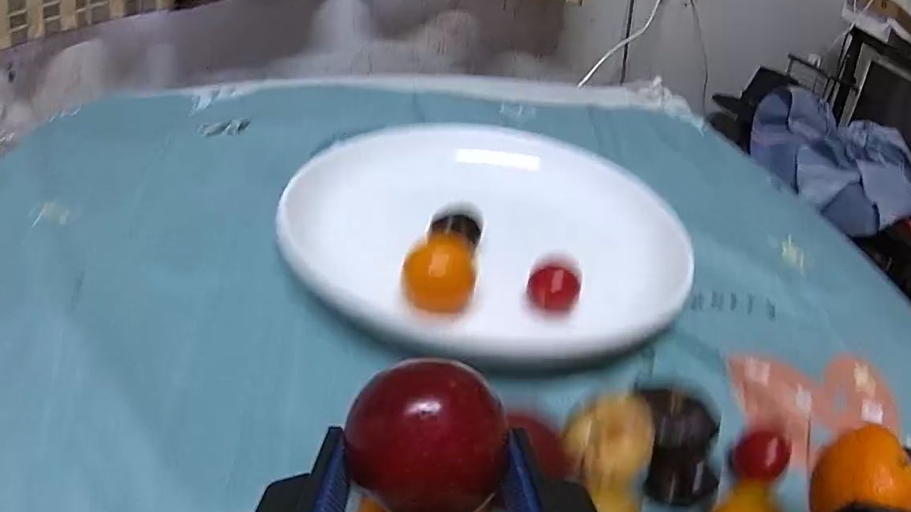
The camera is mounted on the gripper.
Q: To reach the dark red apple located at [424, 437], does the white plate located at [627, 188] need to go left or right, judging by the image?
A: left
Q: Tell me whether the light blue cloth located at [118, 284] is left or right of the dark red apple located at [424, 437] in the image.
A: left
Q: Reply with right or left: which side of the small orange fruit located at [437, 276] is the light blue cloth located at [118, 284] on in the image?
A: left
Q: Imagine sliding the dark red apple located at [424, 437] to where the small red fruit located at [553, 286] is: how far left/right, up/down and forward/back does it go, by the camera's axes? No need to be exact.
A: right 7 centimetres, up 4 centimetres, forward 15 centimetres
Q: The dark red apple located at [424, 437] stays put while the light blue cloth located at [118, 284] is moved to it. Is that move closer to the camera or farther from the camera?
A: closer
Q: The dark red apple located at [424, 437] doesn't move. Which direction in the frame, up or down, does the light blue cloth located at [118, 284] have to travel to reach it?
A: down
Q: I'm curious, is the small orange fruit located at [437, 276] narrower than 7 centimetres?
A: yes
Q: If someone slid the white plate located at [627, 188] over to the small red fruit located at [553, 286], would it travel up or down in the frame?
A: down
